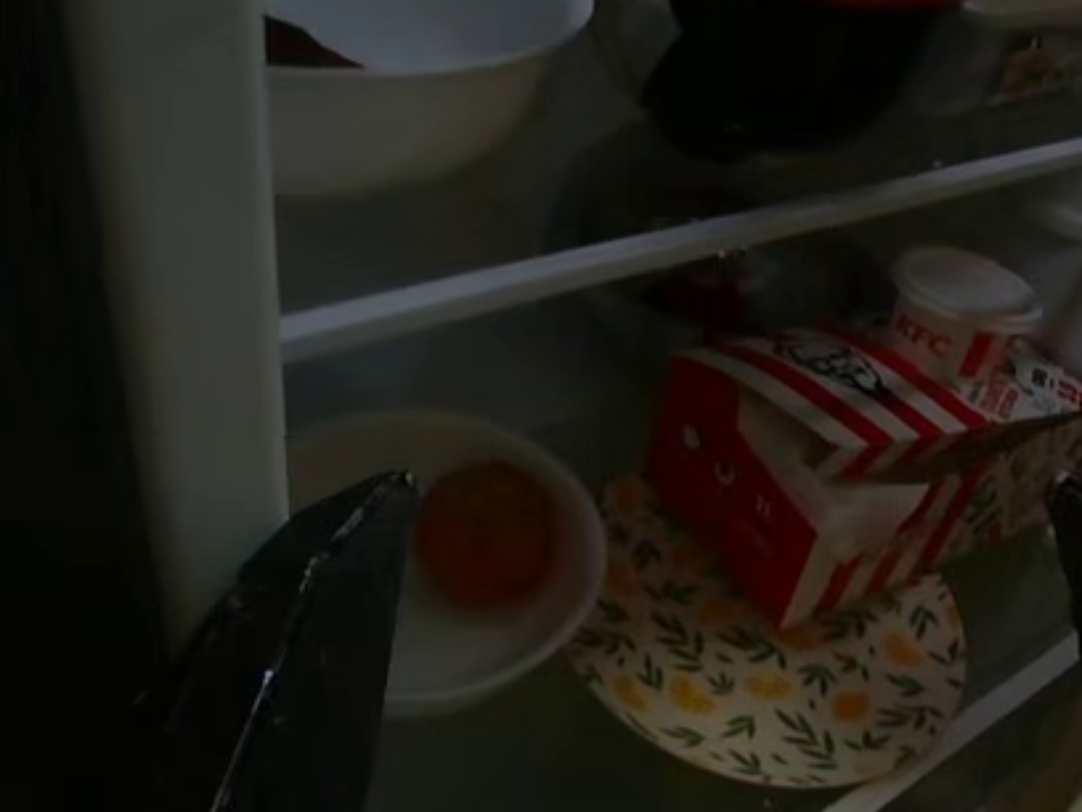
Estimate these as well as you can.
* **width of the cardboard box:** 100 millimeters
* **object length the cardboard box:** 166 millimeters
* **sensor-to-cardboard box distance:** 349 millimeters
